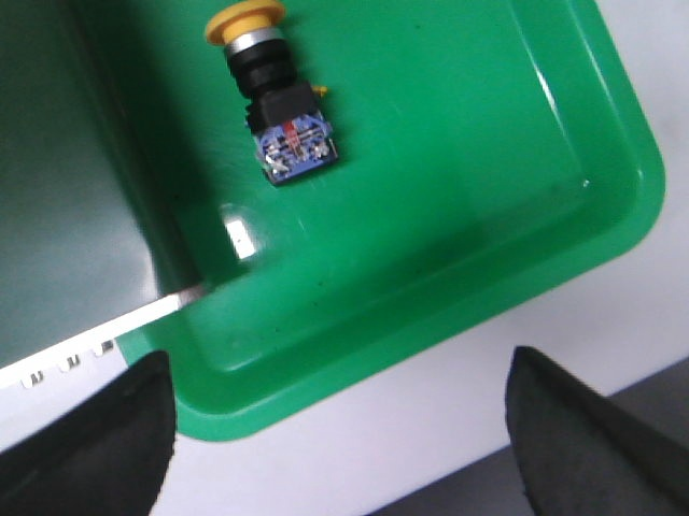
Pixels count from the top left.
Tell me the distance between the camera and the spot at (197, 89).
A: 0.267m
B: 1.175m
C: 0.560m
A
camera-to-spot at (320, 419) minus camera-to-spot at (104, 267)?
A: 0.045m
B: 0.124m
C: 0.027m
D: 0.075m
D
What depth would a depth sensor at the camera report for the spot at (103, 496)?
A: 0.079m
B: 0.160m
A
